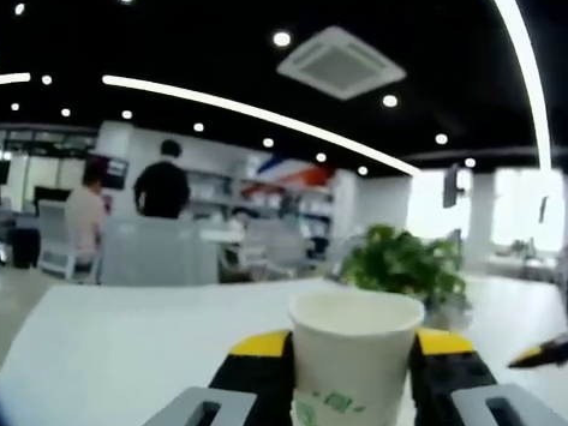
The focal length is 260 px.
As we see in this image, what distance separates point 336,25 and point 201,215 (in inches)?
162.31

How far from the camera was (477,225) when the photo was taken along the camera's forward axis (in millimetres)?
4139

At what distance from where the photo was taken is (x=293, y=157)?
6.11 metres

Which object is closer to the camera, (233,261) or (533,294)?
(533,294)

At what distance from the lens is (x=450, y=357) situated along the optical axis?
0.199ft

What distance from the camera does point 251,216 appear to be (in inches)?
213.27

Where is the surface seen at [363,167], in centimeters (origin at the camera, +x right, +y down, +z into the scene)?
(204.2, -121.2, 640.2)

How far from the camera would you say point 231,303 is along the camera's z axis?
83.7 centimetres

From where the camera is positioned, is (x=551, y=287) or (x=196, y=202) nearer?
(x=551, y=287)

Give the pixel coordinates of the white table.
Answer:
(114, 347)

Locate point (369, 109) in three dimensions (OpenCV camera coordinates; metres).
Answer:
(1.262, -1.638, 3.619)

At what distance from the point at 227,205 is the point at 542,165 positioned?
6289 millimetres

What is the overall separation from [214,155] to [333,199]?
311.8cm

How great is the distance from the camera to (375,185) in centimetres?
647.7

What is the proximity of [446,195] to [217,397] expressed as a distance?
2.36 metres

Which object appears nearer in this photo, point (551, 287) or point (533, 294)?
point (533, 294)

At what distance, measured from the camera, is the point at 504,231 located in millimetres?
3612

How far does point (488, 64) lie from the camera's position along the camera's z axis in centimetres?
166.9
